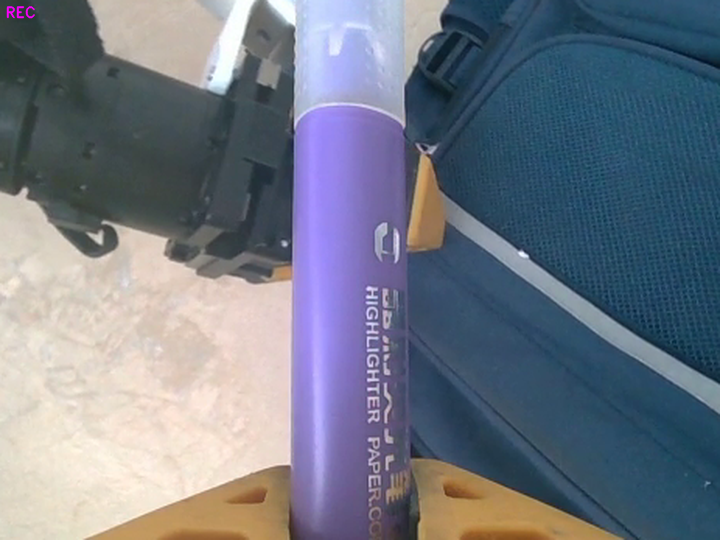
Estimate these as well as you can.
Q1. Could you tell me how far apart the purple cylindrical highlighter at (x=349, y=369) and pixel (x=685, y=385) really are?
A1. About 7 in.

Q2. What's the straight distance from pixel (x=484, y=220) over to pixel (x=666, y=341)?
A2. About 3 in.

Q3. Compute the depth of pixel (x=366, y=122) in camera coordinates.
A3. About 3 in.

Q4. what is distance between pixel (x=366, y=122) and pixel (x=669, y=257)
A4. About 7 in.

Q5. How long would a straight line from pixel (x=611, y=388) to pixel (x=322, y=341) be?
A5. About 7 in.

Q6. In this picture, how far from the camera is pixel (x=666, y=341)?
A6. About 8 in.

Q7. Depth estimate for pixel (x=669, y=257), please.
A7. About 9 in.

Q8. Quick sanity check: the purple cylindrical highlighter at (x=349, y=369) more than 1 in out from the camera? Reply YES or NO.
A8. YES.

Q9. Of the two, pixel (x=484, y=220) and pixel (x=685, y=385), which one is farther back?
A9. Pixel (x=484, y=220).

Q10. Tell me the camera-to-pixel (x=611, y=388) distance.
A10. About 8 in.

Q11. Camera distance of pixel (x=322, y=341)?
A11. About 3 in.

